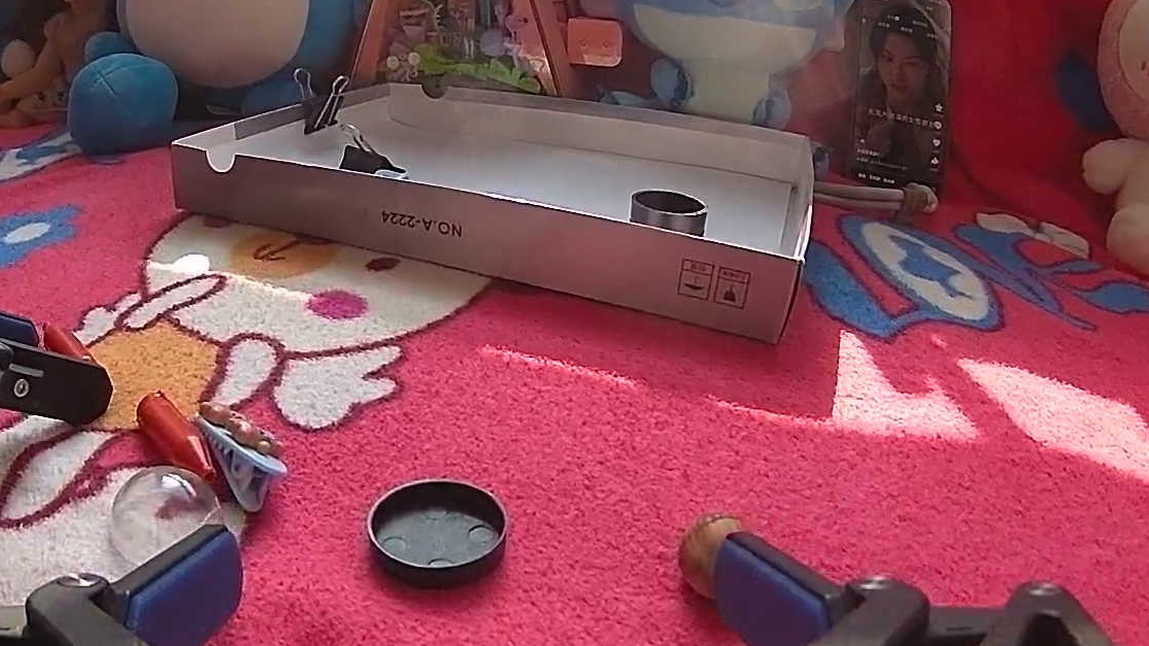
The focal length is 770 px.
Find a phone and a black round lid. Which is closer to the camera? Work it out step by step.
Phone: pixel (901, 79), depth ≈ 47.4 cm
Black round lid: pixel (437, 530), depth ≈ 18.3 cm
Compare the depths: 18.3 < 47.4
Closer to the camera: black round lid
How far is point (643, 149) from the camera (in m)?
0.479
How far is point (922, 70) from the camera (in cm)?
46.8
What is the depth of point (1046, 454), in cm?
20.7
